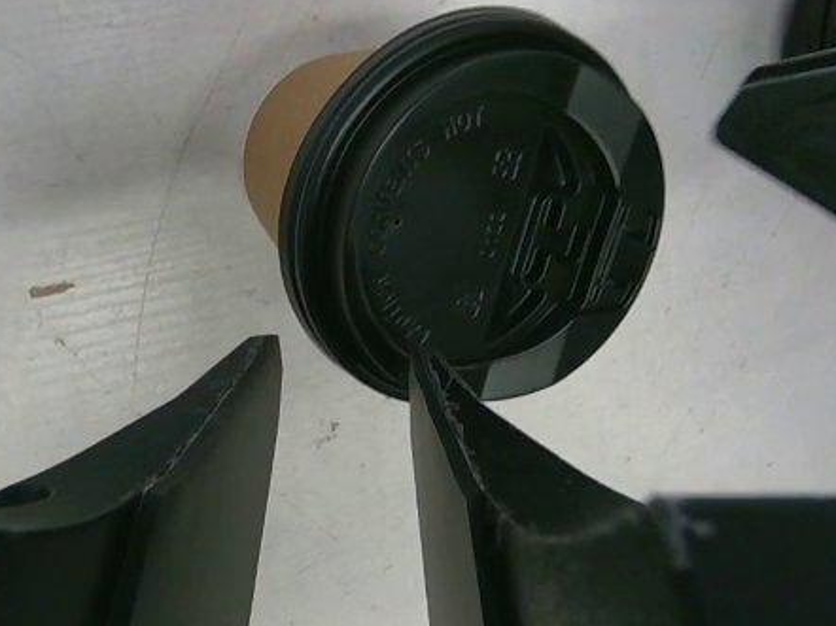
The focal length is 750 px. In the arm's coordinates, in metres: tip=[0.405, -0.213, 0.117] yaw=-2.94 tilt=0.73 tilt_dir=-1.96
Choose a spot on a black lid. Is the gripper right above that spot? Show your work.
Black lid: at (473, 199)
Going straight down, the gripper lands at: (334, 351)
Gap right in the picture ≈ 0.030 m
Gap up in the picture ≈ 0.031 m
Picture right, in the arm's axes = (cos(yaw), sin(yaw)) = (cos(-2.94), sin(-2.94)) = (-0.980, -0.200)
Picture up, in the arm's axes = (-sin(yaw), cos(yaw)) = (0.200, -0.980)
Move = gap right · picture right + gap up · picture up = 0.030 · (-0.980, -0.200) + 0.031 · (0.200, -0.980) = (-0.023, -0.036) m
New position = tip + move = (0.405, -0.213) + (-0.023, -0.036) = (0.382, -0.249) m
Distance to move = √((-0.023)² + (-0.036)²) = 0.043 m
Lined up (within 0.02 m)? 0.043 ≥ 0.02, so no
